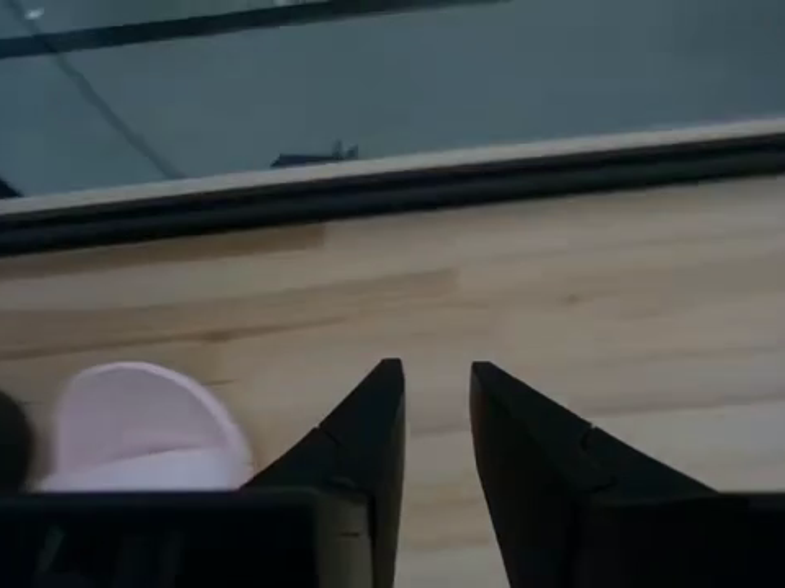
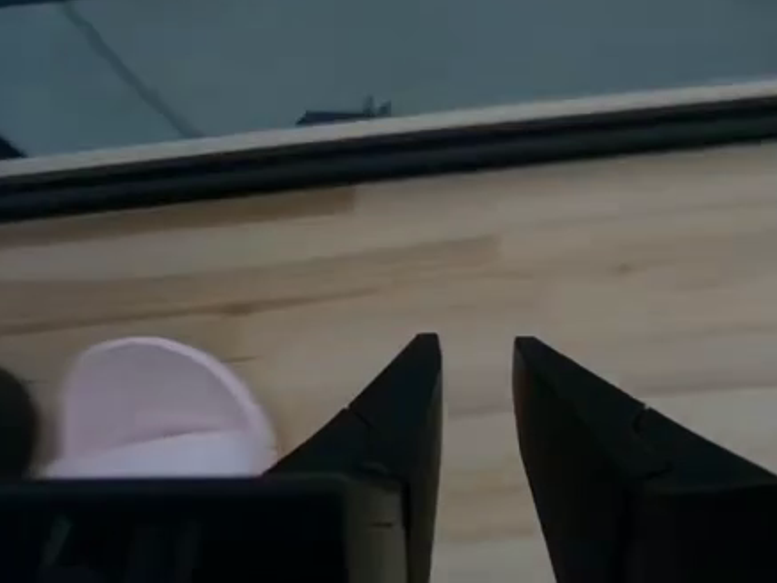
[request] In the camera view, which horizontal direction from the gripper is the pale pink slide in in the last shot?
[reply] left
